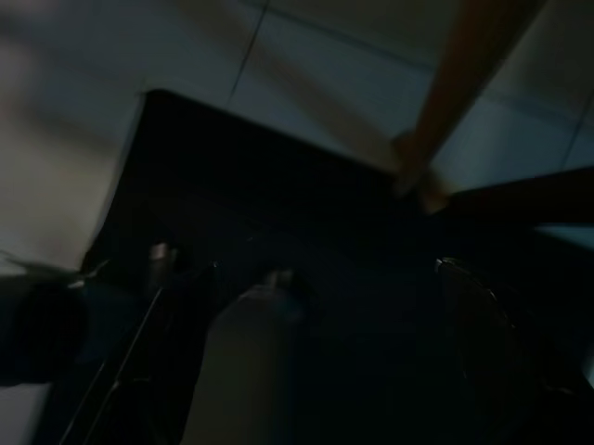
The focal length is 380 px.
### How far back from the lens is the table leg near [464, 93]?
28.7 cm from the camera.

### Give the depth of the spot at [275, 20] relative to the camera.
That's 65.5 cm.

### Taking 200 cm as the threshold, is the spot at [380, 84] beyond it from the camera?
no

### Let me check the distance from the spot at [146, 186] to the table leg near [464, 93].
About 50.0 cm, straight-line.

